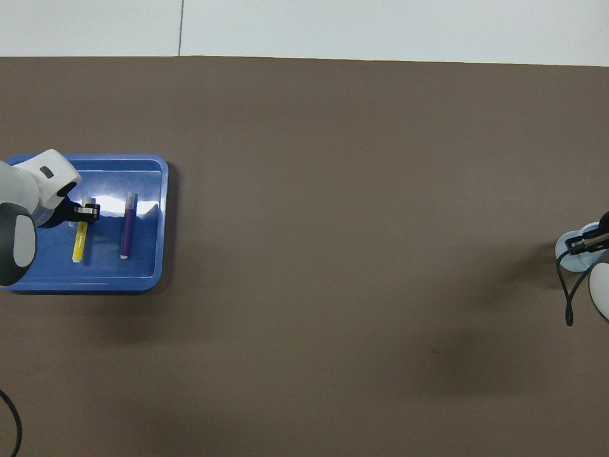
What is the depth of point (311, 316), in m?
0.854
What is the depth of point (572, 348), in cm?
85.3
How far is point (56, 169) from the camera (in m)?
0.675
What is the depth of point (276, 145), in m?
0.902
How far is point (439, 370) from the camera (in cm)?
84.8
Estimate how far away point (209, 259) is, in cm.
87.0
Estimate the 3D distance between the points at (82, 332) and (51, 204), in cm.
30.3
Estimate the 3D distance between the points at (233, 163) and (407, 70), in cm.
41.8
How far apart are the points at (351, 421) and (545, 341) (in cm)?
40.8
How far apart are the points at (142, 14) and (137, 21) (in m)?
0.021
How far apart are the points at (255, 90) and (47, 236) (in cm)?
51.0
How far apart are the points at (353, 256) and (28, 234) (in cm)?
52.7
